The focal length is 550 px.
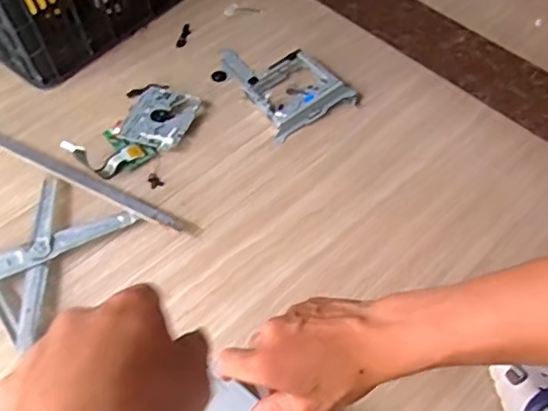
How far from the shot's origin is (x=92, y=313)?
0.810 ft

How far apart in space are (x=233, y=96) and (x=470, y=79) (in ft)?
1.449

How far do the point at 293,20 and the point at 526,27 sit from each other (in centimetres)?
85.4

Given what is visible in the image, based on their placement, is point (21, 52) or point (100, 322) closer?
point (100, 322)

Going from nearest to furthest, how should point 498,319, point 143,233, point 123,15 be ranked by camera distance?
point 498,319
point 143,233
point 123,15

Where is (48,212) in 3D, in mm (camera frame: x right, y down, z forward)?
(-361, 12, 894)

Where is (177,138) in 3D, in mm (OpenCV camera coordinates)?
(-168, -117, 972)

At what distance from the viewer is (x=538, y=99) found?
1.001 metres

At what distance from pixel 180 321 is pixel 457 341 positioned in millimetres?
547

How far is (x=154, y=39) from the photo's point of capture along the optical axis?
3.779 ft

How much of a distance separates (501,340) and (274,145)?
0.693 m

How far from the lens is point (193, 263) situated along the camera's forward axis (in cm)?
84.5

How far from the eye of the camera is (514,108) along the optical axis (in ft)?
3.232

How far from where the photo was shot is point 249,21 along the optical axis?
1.180 meters

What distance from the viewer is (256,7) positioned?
1.197m

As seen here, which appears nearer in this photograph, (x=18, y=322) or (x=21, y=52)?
(x=18, y=322)

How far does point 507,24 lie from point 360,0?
2.351 ft

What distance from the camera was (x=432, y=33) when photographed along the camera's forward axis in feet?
3.596

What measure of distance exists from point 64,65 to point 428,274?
78.4 centimetres

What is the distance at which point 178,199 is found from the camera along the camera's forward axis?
0.932 m

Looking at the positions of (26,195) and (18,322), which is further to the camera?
(26,195)

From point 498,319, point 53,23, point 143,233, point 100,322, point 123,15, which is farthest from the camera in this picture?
point 123,15

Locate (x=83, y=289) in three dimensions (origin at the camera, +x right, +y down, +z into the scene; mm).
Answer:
(-290, 127, 847)
